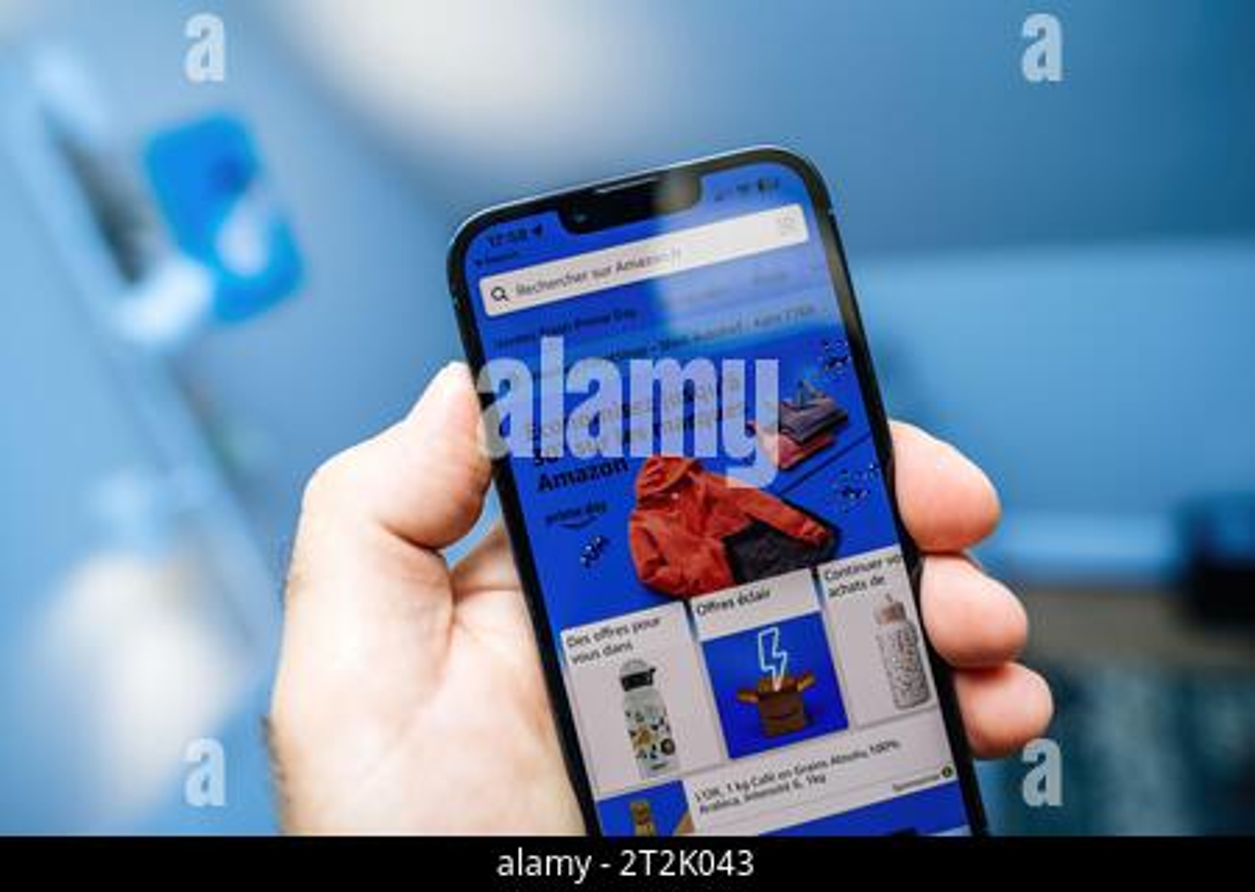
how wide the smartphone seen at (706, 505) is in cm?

7.3 cm

